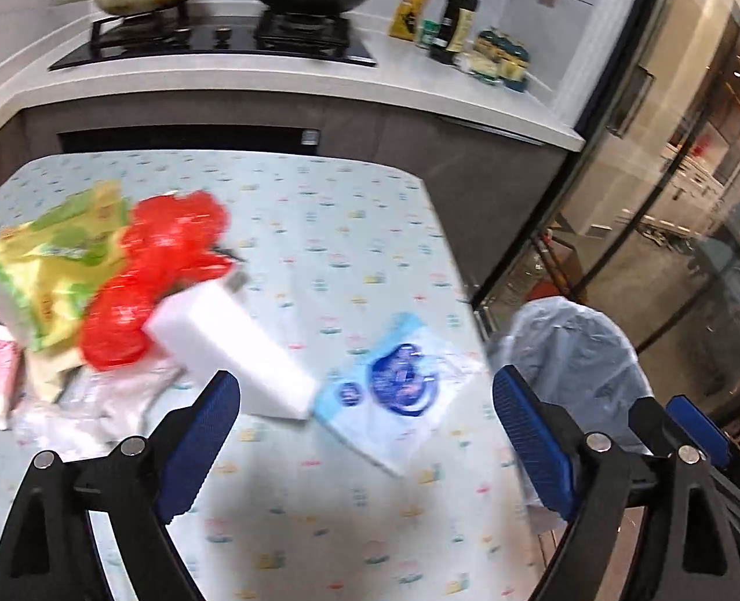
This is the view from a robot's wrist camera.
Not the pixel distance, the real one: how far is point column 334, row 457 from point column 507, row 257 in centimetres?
About 99.7 centimeters.
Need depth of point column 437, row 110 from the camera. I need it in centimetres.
About 62.5 centimeters.
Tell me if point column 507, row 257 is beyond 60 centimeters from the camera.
Yes.
